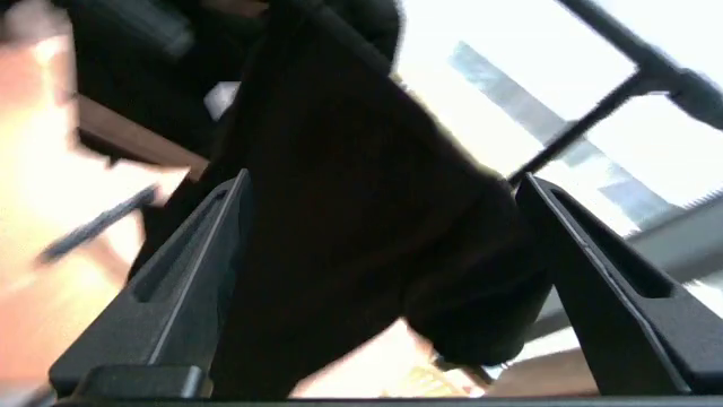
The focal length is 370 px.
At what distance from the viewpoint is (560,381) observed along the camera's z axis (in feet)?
3.052

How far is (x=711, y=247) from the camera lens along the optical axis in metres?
0.684

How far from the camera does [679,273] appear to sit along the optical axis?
72.2 cm

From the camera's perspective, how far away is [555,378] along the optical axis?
3.108 ft

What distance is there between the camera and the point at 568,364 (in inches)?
36.70
